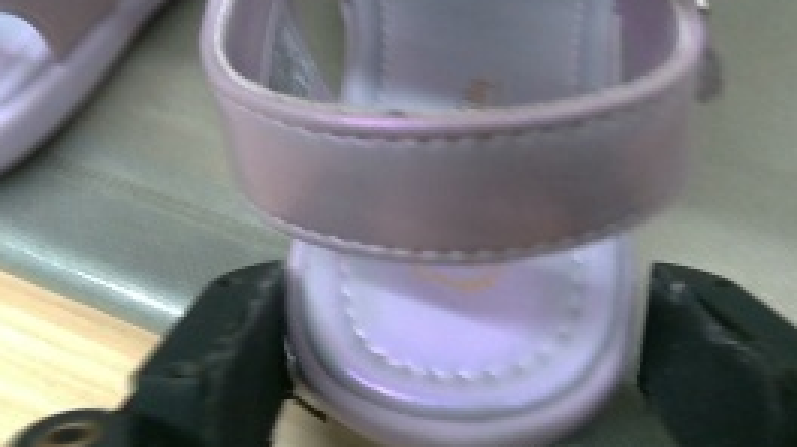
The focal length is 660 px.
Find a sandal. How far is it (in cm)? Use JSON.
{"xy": [457, 179], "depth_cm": 6.2}
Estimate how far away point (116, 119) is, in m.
0.145
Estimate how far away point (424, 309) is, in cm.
9.2
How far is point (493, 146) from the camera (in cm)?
6.1
